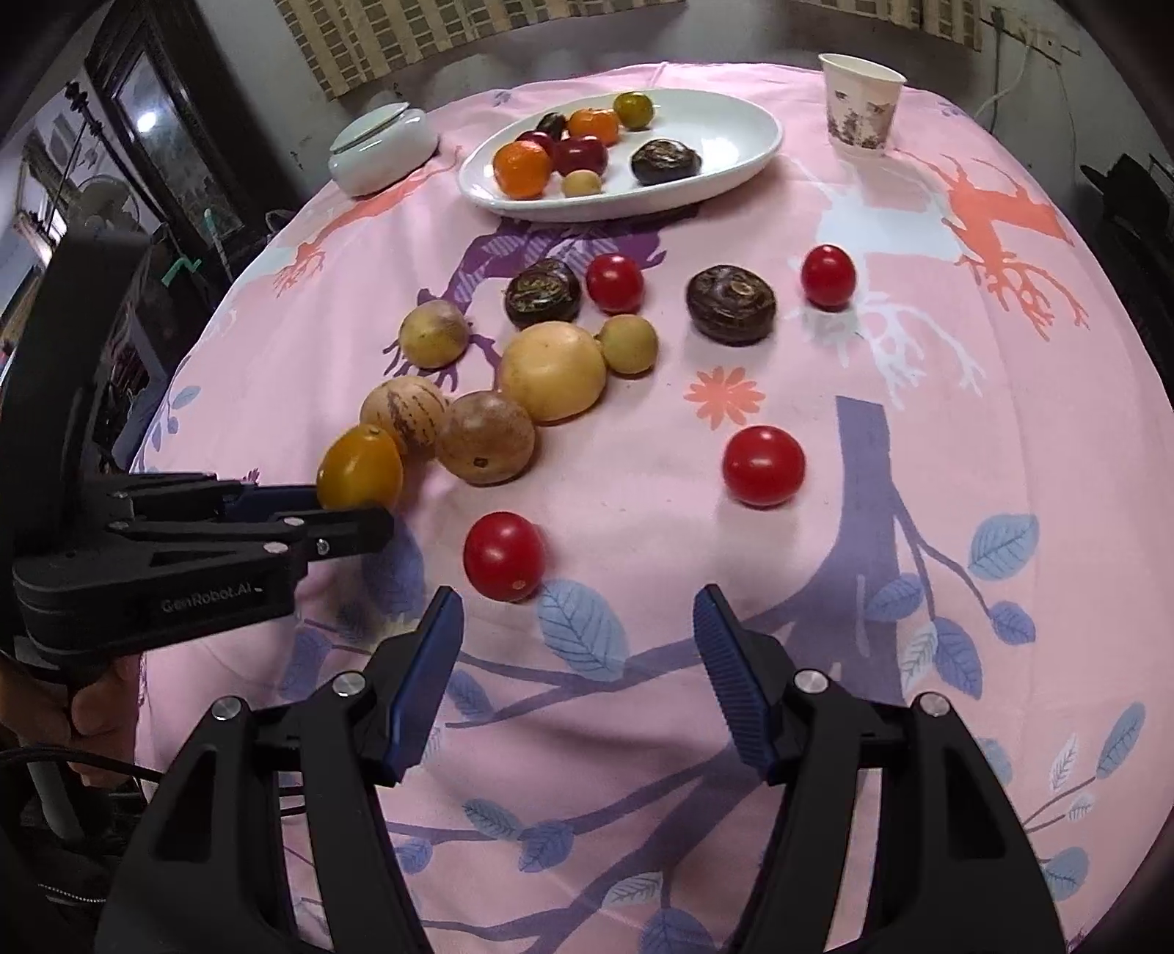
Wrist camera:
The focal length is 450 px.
(1) In which direction, rightward or leftward from the camera, would a sideways sweep of the yellow-green fruit @ (x=629, y=343) bring it into contact with the small tan-green round fruit @ (x=434, y=332)?
Solution: leftward
(2) Sweeping your eyes left to right across the picture, which one do you see second, the small tan-green round fruit @ (x=434, y=332) or the yellow-green fruit @ (x=629, y=343)?
Solution: the yellow-green fruit
